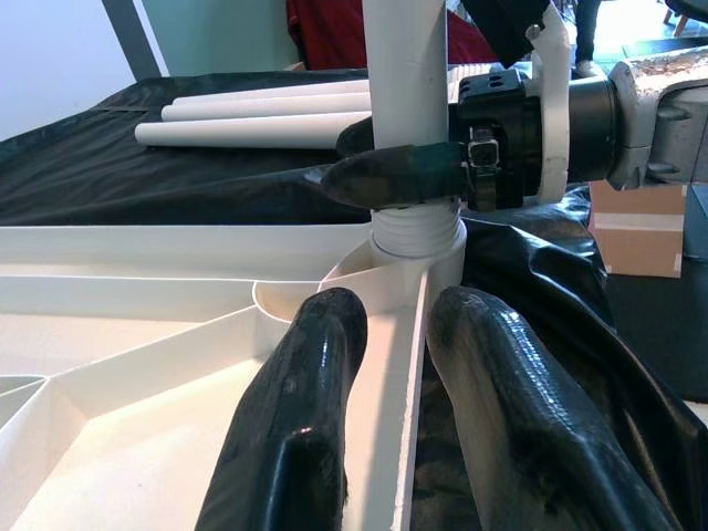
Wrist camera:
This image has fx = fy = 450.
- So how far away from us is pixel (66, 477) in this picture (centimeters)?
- Approximately 18.2 centimeters.
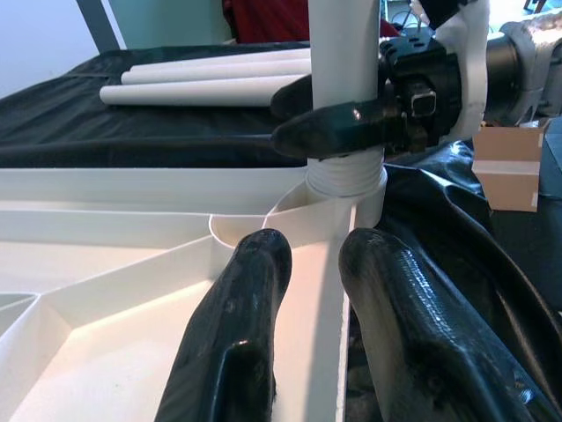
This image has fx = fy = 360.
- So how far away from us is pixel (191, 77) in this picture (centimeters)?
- Approximately 47.5 centimeters.
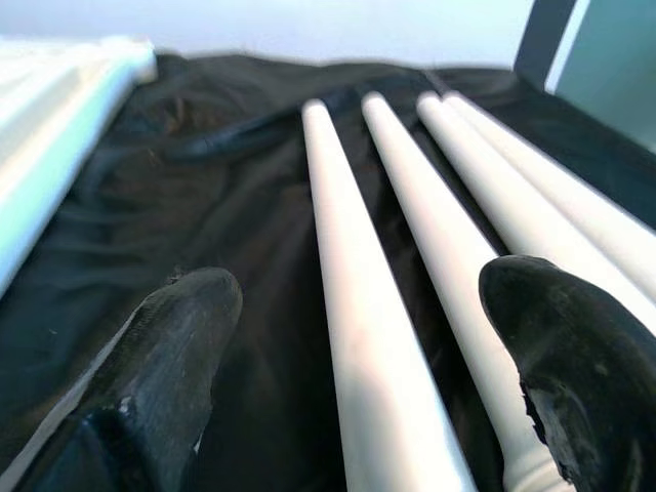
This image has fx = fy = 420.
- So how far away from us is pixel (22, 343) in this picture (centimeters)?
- Approximately 15.8 centimeters.
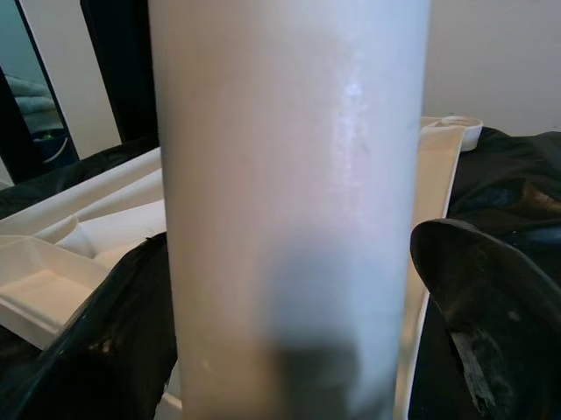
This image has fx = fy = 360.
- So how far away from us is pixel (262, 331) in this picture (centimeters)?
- Approximately 6.0 centimeters.
